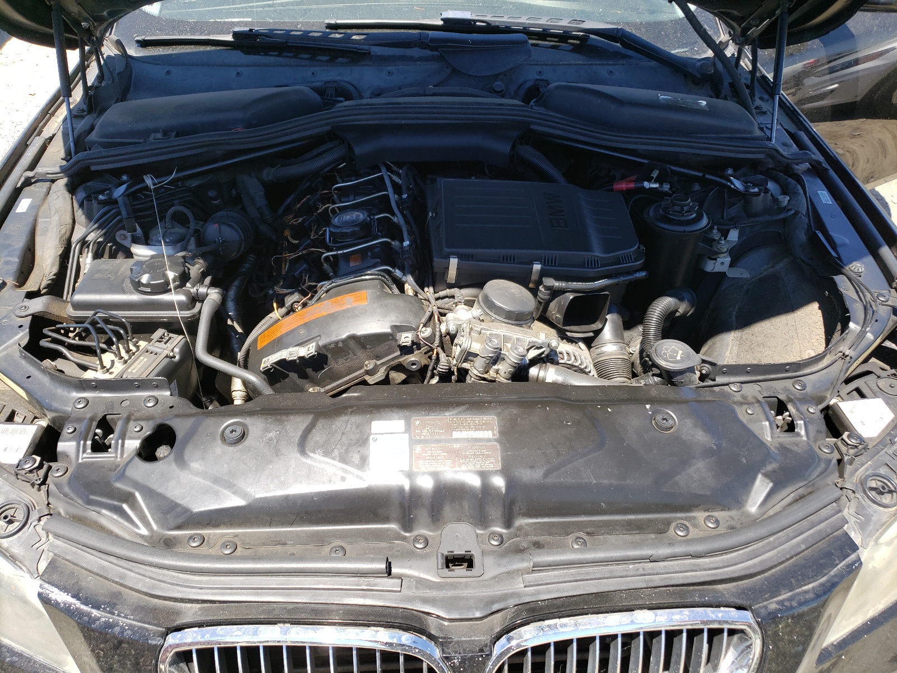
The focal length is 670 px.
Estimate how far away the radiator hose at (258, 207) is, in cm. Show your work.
Edges: (247, 175), (270, 239)
Real size ≈ 14.3 cm
Size in the image = √((270 - 247)² + (239 - 175)²) = 68 px
Distance = focal length · real size / size in the image = 670 · 14.3 / 68 = 140.9 cm
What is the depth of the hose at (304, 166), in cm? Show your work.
Edges: (261, 180), (347, 152)
Real size ≈ 17.7 cm
Size in the image = √((347 - 261)² + (180 - 152)²) = 90 px
Distance = focal length · real size / size in the image = 670 · 17.7 / 90 = 131.8 cm
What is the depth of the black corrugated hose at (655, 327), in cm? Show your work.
Edges: (691, 290), (640, 362)
Real size ≈ 14.8 cm
Size in the image = √((691 - 640)² + (362 - 290)²) = 88 px
Distance = focal length · real size / size in the image = 670 · 14.8 / 88 = 112.7 cm
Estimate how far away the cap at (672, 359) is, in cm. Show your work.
Edges: (650, 358), (701, 358)
Real size ≈ 7.7 cm
Size in the image = 701 - 650 = 51 px
Distance = focal length · real size / size in the image = 670 · 7.7 / 51 = 101.2 cm
